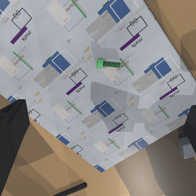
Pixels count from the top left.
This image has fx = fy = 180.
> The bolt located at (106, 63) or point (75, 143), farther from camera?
Point (75, 143)
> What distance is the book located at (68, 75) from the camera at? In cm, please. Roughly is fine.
18 cm
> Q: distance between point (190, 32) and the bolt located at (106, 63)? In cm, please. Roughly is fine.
9 cm
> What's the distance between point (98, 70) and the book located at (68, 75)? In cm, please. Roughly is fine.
3 cm
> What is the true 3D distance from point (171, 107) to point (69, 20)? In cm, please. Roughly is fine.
14 cm
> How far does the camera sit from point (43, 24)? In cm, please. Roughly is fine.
15 cm
